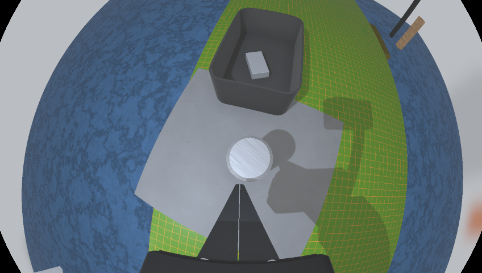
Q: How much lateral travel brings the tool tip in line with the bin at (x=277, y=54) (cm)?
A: 9 cm to the right
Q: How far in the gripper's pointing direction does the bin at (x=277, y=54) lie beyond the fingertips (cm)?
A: 31 cm
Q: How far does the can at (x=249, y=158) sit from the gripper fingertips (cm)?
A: 4 cm
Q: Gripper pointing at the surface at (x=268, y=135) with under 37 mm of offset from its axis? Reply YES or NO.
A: NO
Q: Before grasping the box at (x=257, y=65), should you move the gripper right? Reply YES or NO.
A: YES
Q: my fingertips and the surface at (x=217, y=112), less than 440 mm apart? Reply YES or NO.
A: YES
